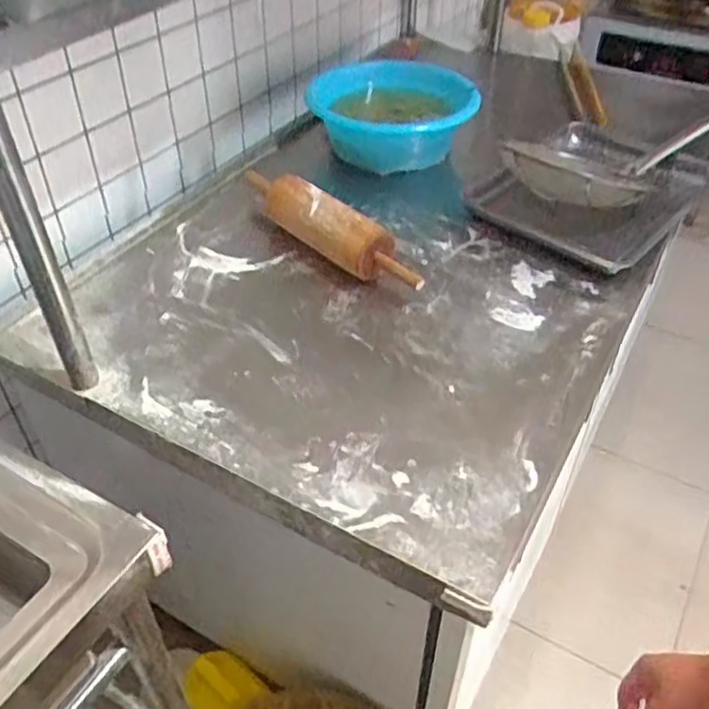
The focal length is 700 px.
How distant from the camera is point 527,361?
1008 millimetres

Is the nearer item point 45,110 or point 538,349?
point 538,349

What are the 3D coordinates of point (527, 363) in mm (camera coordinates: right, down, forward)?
(249, 13, 1002)

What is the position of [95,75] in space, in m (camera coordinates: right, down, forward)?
(-0.441, -0.475, 1.187)

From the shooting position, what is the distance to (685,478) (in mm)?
1972

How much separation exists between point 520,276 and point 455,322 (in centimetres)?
16.5

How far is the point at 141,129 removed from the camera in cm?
135.6

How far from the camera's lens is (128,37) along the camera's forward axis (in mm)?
1223

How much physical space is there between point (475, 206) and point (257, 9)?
0.687m

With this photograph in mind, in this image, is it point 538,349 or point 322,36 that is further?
point 322,36

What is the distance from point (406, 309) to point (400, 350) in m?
0.086

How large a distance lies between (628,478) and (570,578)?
15.89 inches

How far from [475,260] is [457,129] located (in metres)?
0.404

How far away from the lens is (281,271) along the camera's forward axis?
116.1 centimetres

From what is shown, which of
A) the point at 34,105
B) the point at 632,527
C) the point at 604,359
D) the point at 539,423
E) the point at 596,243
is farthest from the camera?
the point at 632,527

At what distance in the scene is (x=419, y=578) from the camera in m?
0.760

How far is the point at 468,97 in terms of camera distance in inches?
61.31

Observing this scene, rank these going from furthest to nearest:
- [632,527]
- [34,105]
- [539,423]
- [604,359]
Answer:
[632,527] > [34,105] > [604,359] > [539,423]

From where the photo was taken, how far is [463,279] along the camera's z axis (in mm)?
1152

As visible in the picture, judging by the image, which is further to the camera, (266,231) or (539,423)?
(266,231)

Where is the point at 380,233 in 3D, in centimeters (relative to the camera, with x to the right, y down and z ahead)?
(4.2, -19.3, 111.6)

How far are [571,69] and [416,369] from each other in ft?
4.036

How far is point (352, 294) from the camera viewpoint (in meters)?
1.105
